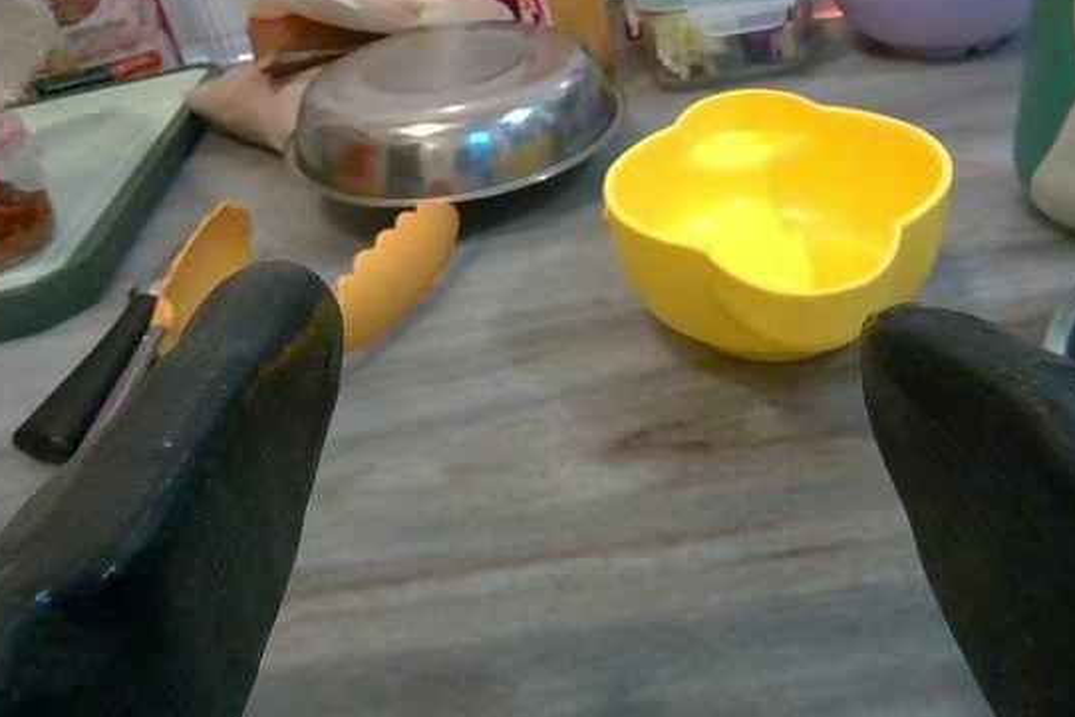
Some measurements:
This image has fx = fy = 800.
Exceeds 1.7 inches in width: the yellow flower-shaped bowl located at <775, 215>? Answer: Yep
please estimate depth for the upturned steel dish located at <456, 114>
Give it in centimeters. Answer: 36.4 centimeters, roughly.
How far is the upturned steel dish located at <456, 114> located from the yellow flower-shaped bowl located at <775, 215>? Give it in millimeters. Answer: The distance is about 150 millimeters.
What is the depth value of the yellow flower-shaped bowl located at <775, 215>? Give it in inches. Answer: It's 12.0 inches away.
